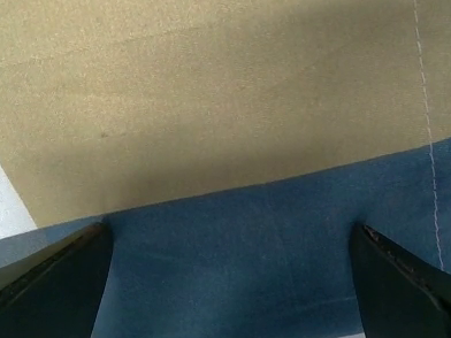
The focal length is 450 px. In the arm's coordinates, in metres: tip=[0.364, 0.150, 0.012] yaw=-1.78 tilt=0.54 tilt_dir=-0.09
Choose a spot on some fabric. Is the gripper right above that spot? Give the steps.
Fabric: pixel (234, 82)
Spot straight below the gripper: (229, 236)
Offset right in the image ≈ 0.003 m
Offset up in the image ≈ 0.051 m
Image right, in the arm's axes = (cos(yaw), sin(yaw)) = (cos(-1.78), sin(-1.78)) = (-0.208, -0.978)
Image up, in the arm's axes = (-sin(yaw), cos(yaw)) = (0.978, -0.208)
Move = offset right × image right + offset up × image up = 0.003 × (-0.208, -0.978) + 0.051 × (0.978, -0.208) = (0.049, -0.014) m
New position = tip + move = (0.364, 0.150) + (0.049, -0.014) = (0.413, 0.136) m
Length of the move = √(0.049² + (-0.014)²) = 0.051 m
Lined up (within 0.02 m)? 0.051 ≥ 0.02, so no
